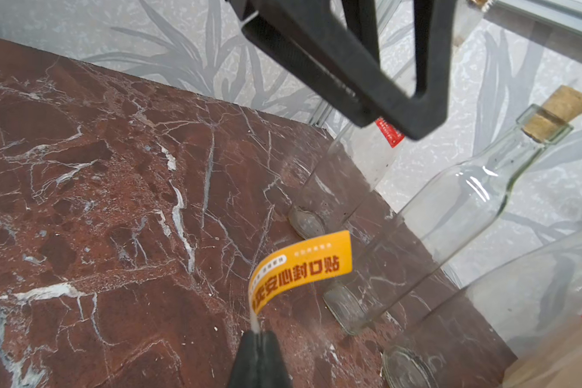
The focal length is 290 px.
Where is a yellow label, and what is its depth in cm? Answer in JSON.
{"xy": [313, 260], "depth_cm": 12.6}
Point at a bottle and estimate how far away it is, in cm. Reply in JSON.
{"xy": [459, 203], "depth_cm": 24.0}
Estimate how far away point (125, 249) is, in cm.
27.5
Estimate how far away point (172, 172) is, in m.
0.383
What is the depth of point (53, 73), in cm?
42.2
